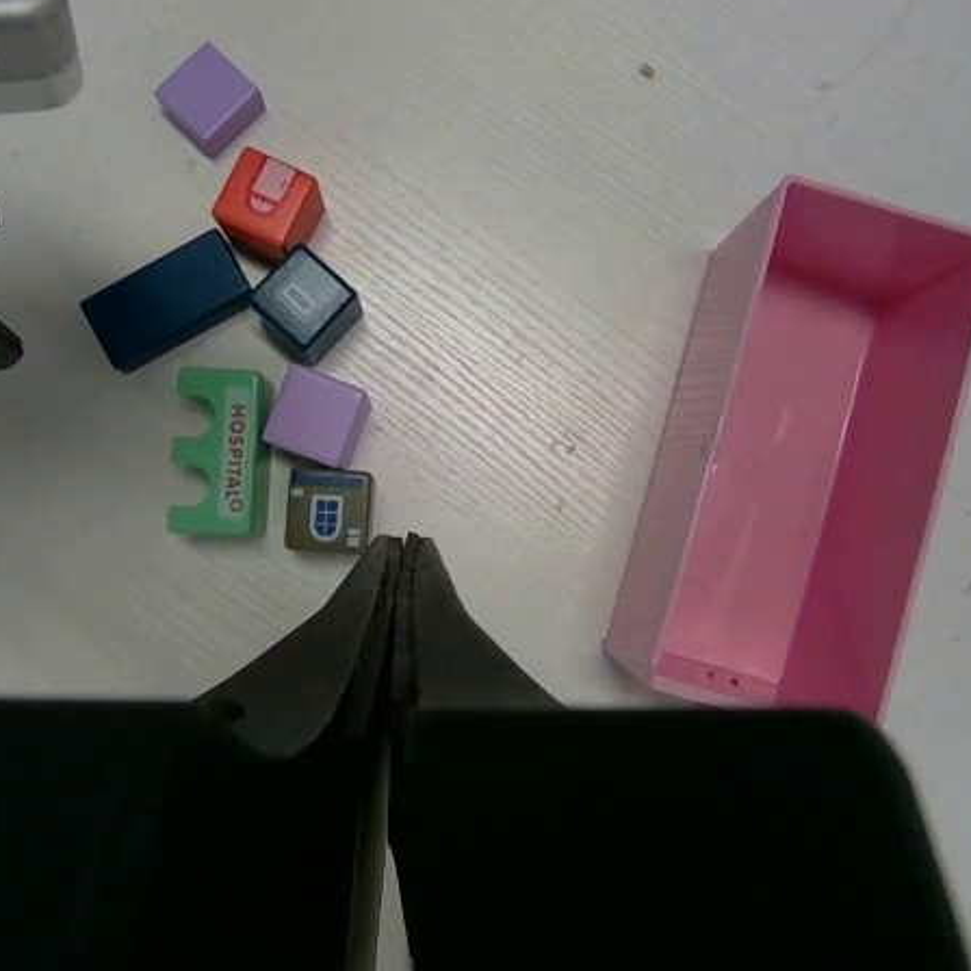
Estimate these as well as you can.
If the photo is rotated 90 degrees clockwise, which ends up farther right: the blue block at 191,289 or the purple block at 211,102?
the purple block
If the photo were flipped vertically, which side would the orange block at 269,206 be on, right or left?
left
